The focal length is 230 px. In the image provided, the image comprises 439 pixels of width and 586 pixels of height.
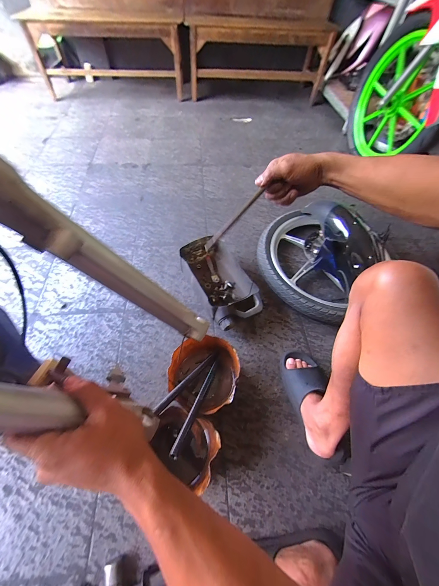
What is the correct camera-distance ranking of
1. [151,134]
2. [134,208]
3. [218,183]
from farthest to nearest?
[151,134], [218,183], [134,208]

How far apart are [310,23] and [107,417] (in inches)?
91.45

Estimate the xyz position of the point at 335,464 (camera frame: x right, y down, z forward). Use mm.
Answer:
(283, 420, 573)

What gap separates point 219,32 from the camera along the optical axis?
1.466m

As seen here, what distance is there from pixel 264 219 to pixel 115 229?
2.119ft

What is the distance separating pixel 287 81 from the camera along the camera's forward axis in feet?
5.743

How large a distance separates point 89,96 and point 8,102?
0.514 metres

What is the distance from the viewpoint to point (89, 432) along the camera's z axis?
20.8 centimetres

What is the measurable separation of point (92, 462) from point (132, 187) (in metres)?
1.183

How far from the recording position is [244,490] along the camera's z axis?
54.4cm

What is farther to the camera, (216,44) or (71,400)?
(216,44)

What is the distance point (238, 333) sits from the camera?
0.757 metres

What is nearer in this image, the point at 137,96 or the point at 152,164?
the point at 152,164

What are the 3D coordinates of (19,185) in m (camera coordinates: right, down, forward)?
(-0.137, -0.073, 0.155)

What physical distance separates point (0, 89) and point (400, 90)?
2.549m

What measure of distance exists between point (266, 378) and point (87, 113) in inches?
77.02

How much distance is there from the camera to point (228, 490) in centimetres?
54.1

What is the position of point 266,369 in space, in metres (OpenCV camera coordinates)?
(0.140, 0.232, 0.699)

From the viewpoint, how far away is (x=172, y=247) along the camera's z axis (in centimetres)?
93.9

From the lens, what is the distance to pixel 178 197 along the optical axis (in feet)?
3.647

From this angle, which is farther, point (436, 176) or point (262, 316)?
point (262, 316)

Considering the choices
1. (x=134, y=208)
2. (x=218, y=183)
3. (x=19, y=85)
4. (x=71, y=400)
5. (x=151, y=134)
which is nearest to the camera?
(x=71, y=400)

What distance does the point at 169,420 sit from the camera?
61.5 centimetres
